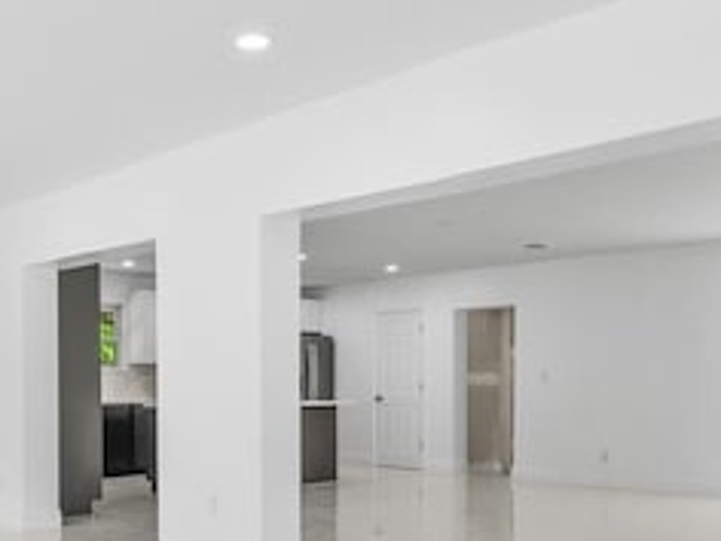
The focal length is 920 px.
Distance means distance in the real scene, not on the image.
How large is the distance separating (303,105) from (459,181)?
1020 mm

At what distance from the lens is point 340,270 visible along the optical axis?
11141 mm

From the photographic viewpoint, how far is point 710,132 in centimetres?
353

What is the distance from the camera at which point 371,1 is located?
3.62 m

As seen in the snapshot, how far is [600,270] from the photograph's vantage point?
33.9 ft

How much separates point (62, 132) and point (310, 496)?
189 inches

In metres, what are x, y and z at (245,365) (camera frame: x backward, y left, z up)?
(-5.03, 0.64, -0.53)

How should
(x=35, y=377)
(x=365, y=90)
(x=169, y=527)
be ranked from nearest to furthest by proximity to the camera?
1. (x=365, y=90)
2. (x=169, y=527)
3. (x=35, y=377)

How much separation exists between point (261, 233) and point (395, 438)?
7.39 meters

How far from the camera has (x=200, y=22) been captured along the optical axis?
374cm

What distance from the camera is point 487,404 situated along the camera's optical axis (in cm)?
1228

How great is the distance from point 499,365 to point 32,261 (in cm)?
732

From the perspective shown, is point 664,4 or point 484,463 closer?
point 664,4

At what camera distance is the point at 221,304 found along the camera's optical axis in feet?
17.2

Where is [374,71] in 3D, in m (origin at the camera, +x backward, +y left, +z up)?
(-4.37, -0.04, 0.87)

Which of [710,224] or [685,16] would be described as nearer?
[685,16]

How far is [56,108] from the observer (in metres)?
4.74

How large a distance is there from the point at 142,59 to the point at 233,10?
66 cm

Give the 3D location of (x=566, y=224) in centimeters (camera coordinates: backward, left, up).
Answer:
(-836, -175, 35)

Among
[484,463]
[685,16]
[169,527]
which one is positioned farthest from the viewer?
[484,463]

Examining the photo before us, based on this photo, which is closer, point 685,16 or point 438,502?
point 685,16

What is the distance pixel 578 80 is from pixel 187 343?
2747 mm

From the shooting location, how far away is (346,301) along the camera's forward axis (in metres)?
12.8
